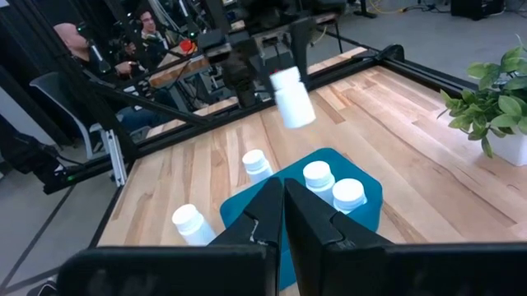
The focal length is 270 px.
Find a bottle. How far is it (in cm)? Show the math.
Pixel: (194, 229)
Endpoints: (181, 234), (203, 218)
Size in pixels = sqrt((203 - 181)**2 + (234 - 218)**2) = 27 px
Real size ~ 3.7 cm
Depth = focal length * real size / size in pixels = 270 * 3.7 / 27 = 37.0 cm
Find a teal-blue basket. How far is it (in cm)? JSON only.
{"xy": [365, 215], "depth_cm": 30.3}
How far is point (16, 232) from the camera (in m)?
2.378
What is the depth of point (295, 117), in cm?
33.1
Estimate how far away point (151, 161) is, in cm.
72.2
